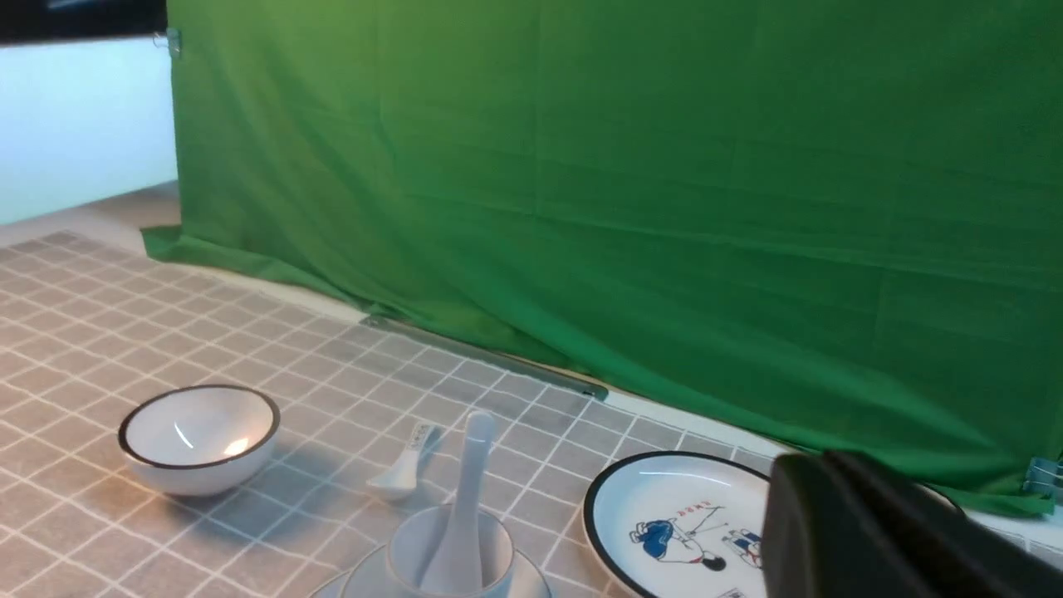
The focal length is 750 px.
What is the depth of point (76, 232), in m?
1.002
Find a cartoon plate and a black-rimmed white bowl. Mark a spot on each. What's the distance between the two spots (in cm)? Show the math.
Cartoon plate: at (673, 503), depth ≈ 61.9 cm
Black-rimmed white bowl: at (197, 437), depth ≈ 59.8 cm
Offset across the image ≈ 38.5 cm
Depth offset = 61.9 - 59.8 = 2.1 cm
Total distance = sqrt(offset across the image^2 + depth offset^2) = sqrt(38.5^2 + 2.1^2) = 38.6 cm
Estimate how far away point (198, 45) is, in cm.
87.9
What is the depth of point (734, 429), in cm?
73.5
